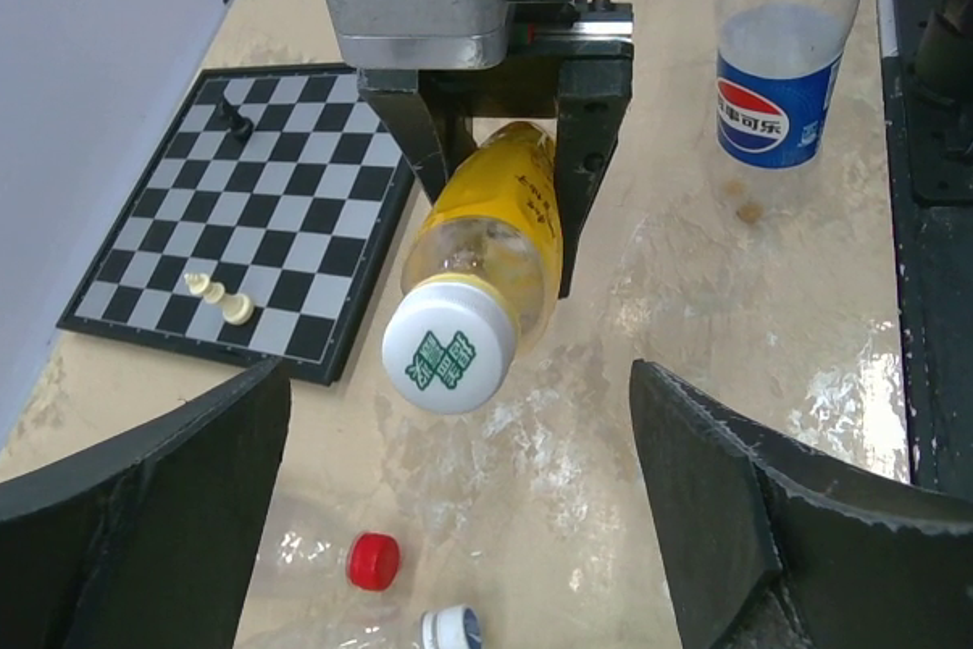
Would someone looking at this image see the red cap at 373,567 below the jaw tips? Yes.
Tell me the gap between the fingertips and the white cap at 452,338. 13 millimetres, roughly.
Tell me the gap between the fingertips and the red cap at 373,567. 267 millimetres, roughly.
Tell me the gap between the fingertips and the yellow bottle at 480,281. 23 millimetres, roughly.
